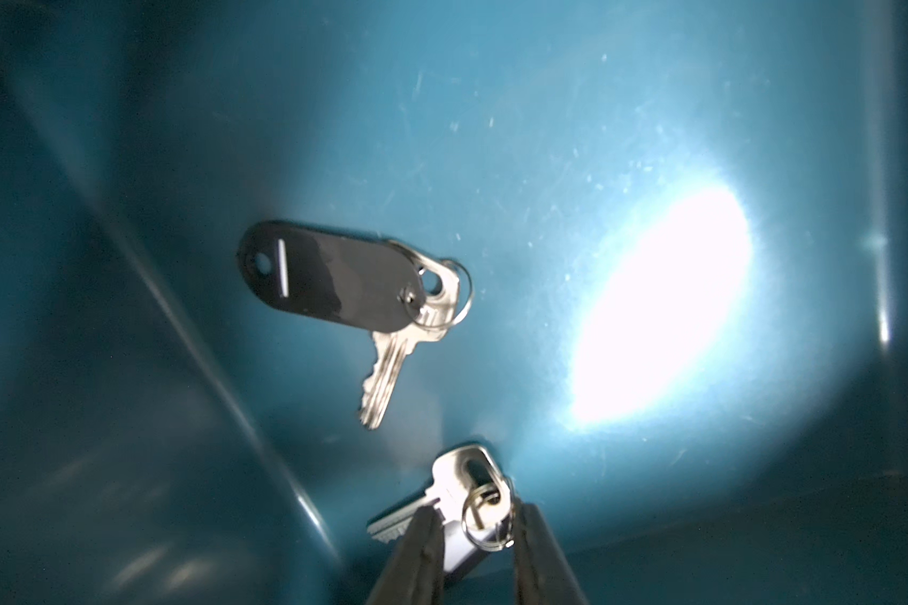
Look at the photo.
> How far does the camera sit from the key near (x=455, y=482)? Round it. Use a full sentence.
The key near (x=455, y=482) has a depth from the camera of 11 cm.
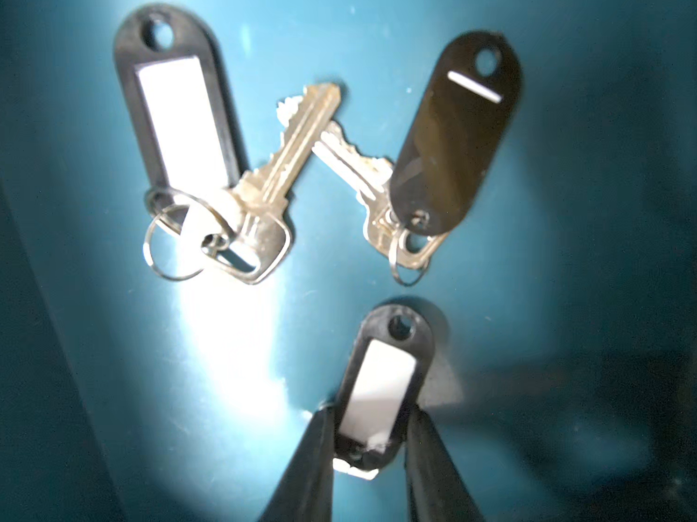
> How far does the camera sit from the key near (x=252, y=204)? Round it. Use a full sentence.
The key near (x=252, y=204) has a depth from the camera of 8 cm.
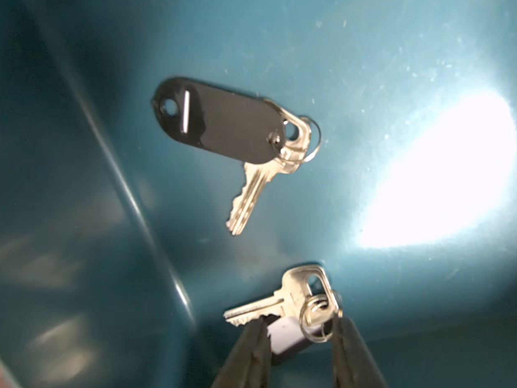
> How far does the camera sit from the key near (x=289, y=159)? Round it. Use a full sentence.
The key near (x=289, y=159) has a depth from the camera of 11 cm.
